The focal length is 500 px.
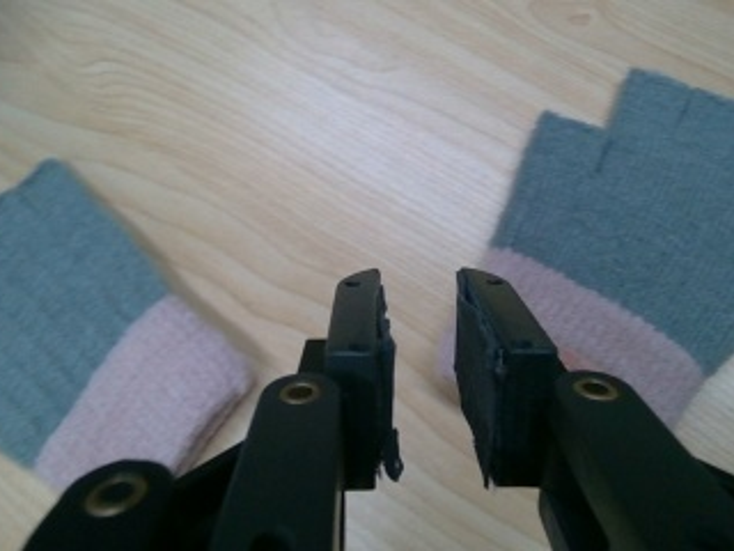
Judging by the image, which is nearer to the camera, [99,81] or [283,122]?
[283,122]

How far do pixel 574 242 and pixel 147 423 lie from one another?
0.175m

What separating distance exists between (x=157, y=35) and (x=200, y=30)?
0.024 metres

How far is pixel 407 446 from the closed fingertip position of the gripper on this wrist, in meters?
0.094

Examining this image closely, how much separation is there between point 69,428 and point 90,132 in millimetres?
140

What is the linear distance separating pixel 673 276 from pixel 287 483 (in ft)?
0.590

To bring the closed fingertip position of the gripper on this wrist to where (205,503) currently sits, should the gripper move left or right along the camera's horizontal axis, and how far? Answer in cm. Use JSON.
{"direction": "left", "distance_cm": 3.1}

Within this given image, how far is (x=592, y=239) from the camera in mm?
188

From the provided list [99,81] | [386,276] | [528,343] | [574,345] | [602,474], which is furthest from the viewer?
[99,81]

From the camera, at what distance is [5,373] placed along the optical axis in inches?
8.21

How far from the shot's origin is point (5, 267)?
22.2 centimetres

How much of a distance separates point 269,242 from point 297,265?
1.7 cm

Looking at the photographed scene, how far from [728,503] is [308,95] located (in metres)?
0.221

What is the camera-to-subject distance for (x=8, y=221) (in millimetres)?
229

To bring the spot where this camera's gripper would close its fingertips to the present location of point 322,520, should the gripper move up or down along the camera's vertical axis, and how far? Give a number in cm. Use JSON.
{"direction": "down", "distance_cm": 1.7}

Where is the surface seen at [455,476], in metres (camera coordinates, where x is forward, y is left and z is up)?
(0.180, -0.032, -0.073)

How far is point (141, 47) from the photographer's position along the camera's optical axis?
0.836 feet

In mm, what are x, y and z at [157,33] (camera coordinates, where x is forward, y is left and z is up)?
(256, 107, 124)

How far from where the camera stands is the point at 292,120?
0.229 m

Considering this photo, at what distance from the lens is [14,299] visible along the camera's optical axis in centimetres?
21.7

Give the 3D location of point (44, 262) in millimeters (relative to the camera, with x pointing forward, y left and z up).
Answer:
(220, 141, 6)

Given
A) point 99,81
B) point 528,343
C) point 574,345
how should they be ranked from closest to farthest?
point 528,343
point 574,345
point 99,81

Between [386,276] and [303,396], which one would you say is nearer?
[303,396]

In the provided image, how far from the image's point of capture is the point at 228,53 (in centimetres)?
24.6

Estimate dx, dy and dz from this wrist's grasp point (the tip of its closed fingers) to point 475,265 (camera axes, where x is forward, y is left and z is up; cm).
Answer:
(8.7, -3.2, 1.1)

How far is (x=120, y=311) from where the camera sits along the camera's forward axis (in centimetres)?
20.6

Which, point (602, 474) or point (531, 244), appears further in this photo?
point (531, 244)
